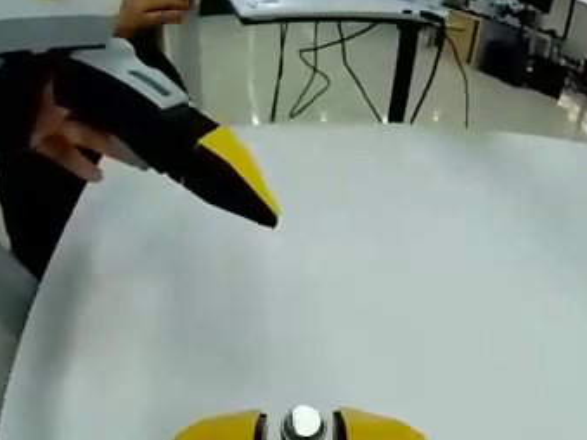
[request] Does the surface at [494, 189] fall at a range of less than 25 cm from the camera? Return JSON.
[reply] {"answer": false}
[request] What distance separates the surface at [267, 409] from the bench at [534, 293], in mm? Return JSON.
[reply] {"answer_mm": 209}
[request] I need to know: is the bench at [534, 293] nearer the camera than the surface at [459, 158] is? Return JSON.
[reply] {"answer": true}
